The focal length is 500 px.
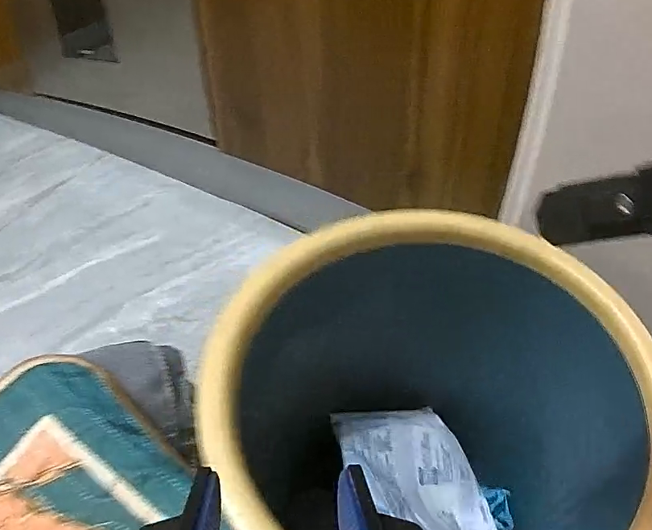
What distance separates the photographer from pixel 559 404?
12.26 inches

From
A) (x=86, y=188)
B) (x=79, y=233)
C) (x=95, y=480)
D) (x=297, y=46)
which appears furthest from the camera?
(x=86, y=188)

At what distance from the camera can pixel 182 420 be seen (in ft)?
1.110

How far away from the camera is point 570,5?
0.231 metres

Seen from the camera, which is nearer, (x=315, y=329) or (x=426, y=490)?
(x=315, y=329)

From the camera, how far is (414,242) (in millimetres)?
315

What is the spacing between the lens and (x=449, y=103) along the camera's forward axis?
0.439 meters

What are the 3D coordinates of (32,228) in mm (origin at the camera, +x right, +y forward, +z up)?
(-493, 742, 83)

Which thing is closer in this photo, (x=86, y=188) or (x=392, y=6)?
(x=392, y=6)

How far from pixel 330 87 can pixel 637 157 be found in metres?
0.333

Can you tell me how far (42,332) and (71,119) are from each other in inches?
21.51

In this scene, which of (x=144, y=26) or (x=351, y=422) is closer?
(x=351, y=422)

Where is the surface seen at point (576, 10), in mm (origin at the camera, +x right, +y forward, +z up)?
(144, 231, 152)

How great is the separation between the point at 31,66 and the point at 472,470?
42.21 inches

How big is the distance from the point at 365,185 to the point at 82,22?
0.551 meters

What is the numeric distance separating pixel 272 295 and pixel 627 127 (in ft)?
0.775

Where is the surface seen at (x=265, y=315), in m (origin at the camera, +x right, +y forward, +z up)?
(-0.033, 0.266, -0.027)

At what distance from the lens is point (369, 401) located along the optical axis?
0.404 m

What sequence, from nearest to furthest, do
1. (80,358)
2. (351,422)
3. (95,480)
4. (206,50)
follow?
(95,480), (80,358), (351,422), (206,50)

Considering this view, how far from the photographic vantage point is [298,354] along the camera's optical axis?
308mm

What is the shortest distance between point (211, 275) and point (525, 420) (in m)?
0.440

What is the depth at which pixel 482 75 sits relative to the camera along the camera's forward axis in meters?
0.402

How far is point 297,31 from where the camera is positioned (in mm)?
487
